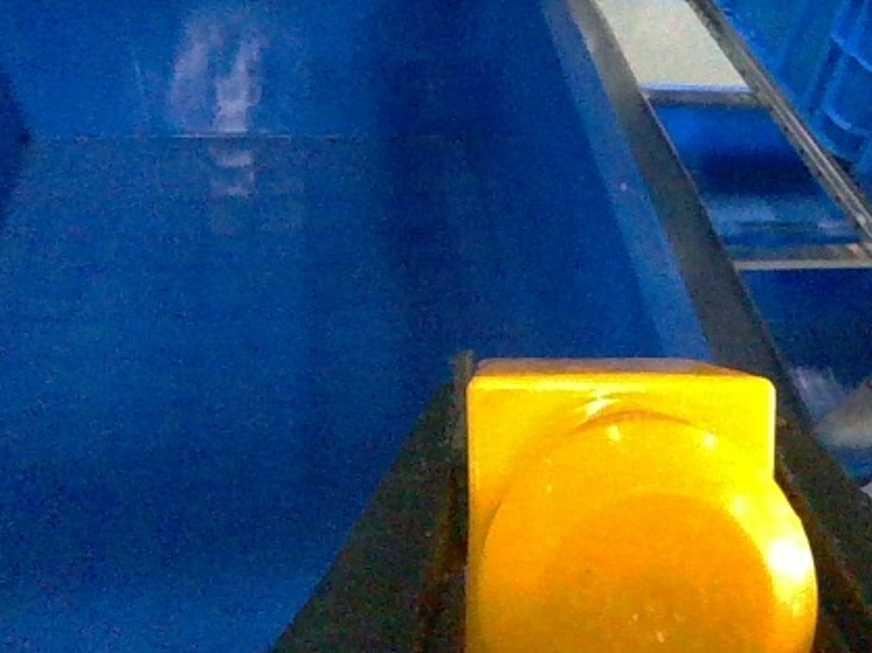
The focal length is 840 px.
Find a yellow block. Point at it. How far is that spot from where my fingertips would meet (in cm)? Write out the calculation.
Where the fingertips would meet: pixel (598, 417), depth ≈ 10.0 cm
Yellow block: pixel (642, 575), depth ≈ 6.5 cm
Forward = object depth - fingertip depth = 6.5 - 10.0 = -3.5 cm
Right of the fingertips ≈ 0.0 cm
Down from the fingertips ≈ 0.4 cm
Total distance = sqrt(forward^2 + right^2 + down^2) = sqrt((-3.5)^2 + 0.0^2 + 0.4^2) = 3.5 cm
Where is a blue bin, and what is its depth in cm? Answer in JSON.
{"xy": [198, 169], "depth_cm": 56.7}
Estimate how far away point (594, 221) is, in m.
0.374
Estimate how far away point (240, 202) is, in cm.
55.0
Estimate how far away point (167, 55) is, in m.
0.549
